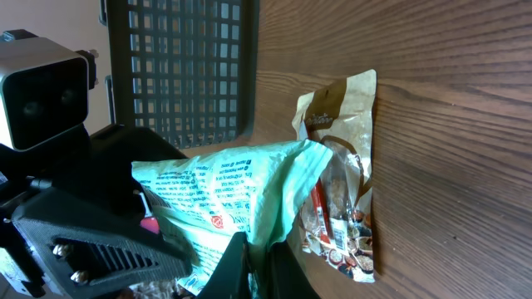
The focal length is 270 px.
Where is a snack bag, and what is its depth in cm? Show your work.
Position in the image: (331, 121)
Endpoints: (332, 265), (334, 83)
Size in pixels = √((334 − 332)² + (265 − 83)²) = 182 px
True size ≈ 22.1 cm
Depth = focal length × true size / size in pixels = 270 × 22.1 / 182 = 32.8 cm
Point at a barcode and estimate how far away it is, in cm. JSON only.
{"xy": [338, 233], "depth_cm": 29.7}
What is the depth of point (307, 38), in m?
0.39
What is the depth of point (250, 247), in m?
0.08
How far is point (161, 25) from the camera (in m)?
0.46
